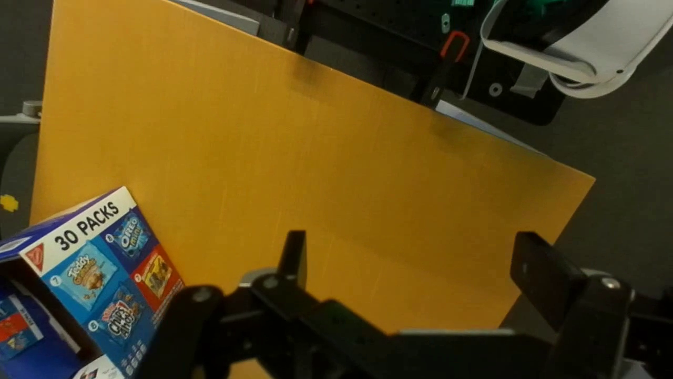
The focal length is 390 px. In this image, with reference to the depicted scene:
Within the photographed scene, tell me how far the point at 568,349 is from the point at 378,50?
0.563m

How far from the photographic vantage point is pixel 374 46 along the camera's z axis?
584 millimetres

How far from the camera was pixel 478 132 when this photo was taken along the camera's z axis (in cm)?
63.2

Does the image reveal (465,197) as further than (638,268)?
No

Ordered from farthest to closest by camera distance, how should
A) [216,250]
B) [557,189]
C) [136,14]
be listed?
1. [216,250]
2. [557,189]
3. [136,14]

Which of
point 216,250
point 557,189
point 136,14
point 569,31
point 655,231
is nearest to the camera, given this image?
point 569,31

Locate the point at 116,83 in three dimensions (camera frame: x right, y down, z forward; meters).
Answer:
(-0.368, -0.180, 0.641)

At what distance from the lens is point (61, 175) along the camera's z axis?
27.55 inches

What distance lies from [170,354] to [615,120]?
1.794 meters

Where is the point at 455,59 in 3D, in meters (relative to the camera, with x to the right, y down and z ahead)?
(0.170, -0.193, 0.563)

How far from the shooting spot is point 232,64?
621mm

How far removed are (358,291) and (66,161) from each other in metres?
0.583

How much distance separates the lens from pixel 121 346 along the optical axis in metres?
0.563

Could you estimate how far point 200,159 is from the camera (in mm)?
677

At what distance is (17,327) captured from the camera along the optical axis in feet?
1.899

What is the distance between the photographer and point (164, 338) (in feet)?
0.298

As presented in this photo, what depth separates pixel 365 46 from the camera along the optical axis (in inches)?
23.03

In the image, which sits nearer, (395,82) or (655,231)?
(395,82)

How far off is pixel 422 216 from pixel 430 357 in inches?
24.27

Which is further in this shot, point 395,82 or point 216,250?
point 216,250

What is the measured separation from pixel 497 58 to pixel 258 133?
0.394m

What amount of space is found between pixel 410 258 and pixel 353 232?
11.7 centimetres

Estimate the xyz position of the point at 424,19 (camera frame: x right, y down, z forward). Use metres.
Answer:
(0.125, -0.252, 0.564)
